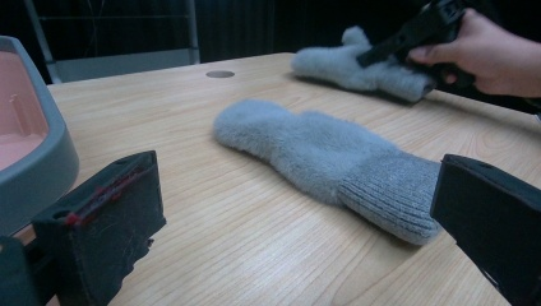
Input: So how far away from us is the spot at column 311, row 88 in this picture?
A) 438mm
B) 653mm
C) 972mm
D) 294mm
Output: A) 438mm
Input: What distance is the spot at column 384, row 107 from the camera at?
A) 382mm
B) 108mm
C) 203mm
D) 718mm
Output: A) 382mm
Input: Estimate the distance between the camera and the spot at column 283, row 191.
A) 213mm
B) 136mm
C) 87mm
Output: A) 213mm
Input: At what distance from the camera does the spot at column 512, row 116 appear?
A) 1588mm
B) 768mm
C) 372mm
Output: C) 372mm
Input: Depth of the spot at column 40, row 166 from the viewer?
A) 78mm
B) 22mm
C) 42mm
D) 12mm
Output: A) 78mm
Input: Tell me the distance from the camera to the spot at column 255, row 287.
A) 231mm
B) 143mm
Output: B) 143mm
